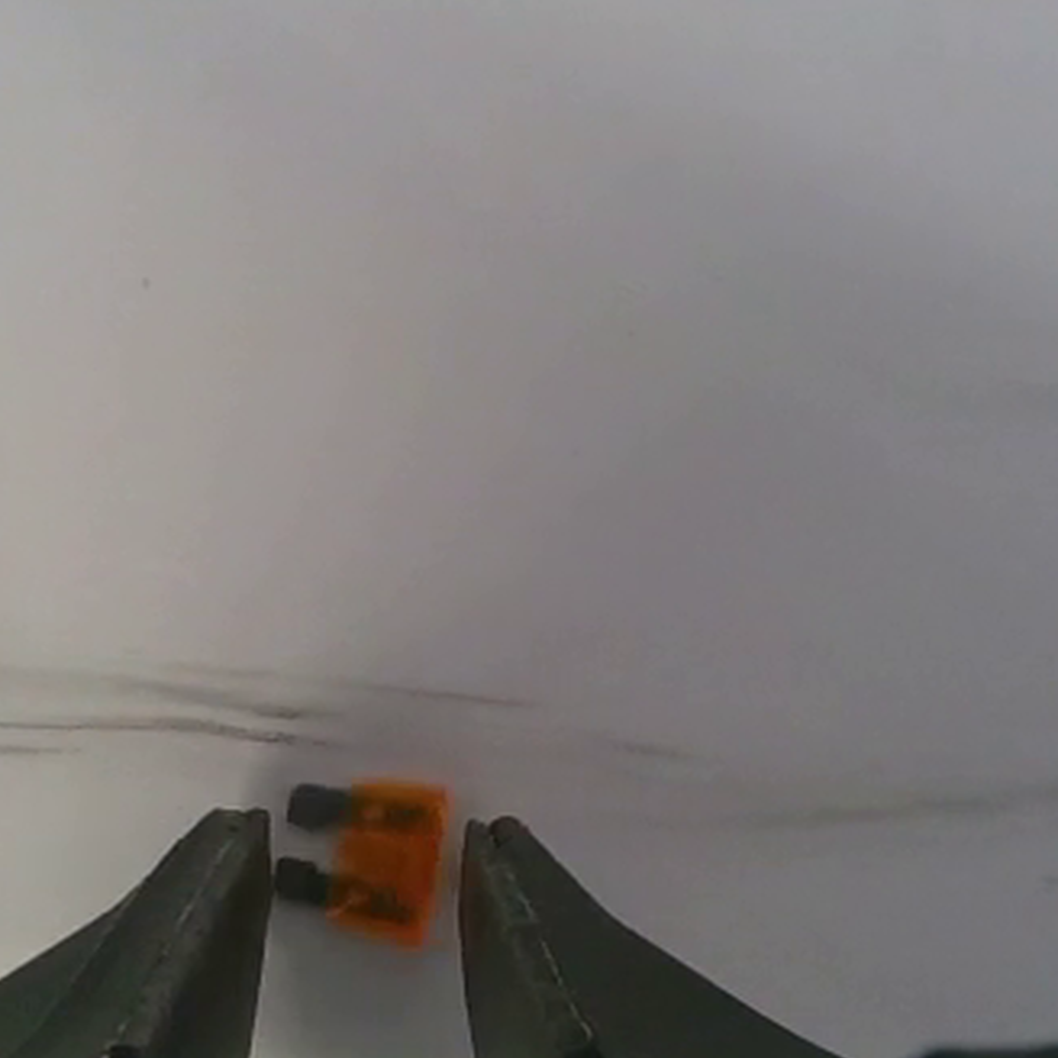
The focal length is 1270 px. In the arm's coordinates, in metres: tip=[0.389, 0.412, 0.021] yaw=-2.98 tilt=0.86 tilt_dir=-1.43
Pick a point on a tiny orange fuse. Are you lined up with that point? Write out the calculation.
Tiny orange fuse: pixel (388, 827)
Going straight down, the gripper lands at: (338, 839)
Gap right in the image ≈ 0.006 m
Gap up in the image ≈ 0.002 m
Image right, in the arm's axes = (cos(yaw), sin(yaw)) = (cos(-2.98), sin(-2.98)) = (-0.987, -0.161)
Image up, in the arm's axes = (-sin(yaw), cos(yaw)) = (0.161, -0.987)
Move = gap right × image right + gap up × image up = 0.006 × (-0.987, -0.161) + 0.002 × (0.161, -0.987) = (-0.006, -0.003) m
New position = tip + move = (0.389, 0.412) + (-0.006, -0.003) = (0.383, 0.409) m
Length of the move = √((-0.006)² + (-0.003)²) = 0.007 m
Lined up (within 0.02 m)? 0.007 < 0.02, so yes
